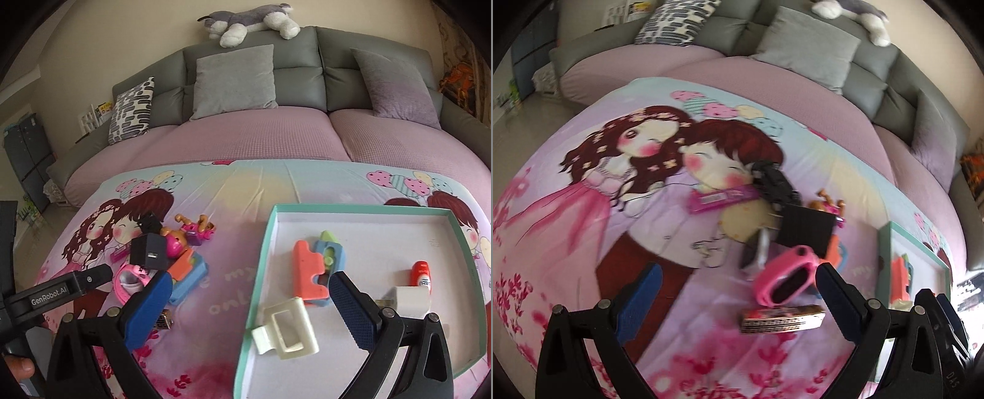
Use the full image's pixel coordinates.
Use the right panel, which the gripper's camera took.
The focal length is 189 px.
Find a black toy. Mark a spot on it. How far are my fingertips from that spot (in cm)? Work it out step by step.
Where the fingertips would meet: pixel (737, 260), depth ≈ 13.1 cm
Black toy: pixel (773, 183), depth ≈ 20.9 cm
Ahead = object depth − fingertip depth = 20.9 − 13.1 = 7.8 cm
Right of the fingertips ≈ 4.1 cm
Down from the fingertips ≈ -6.7 cm
Straight-line distance = √(ahead² + right² + down²) = √(7.8² + 4.1² + (-6.7)²) = 11.1 cm
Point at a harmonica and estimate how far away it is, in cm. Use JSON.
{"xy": [783, 319], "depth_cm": 14.0}
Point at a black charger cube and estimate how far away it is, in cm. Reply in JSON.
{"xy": [806, 229], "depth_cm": 15.6}
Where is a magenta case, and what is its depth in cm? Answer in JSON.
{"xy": [719, 198], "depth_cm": 20.2}
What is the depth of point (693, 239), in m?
0.180
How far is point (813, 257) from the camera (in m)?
0.138
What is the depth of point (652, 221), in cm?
17.8
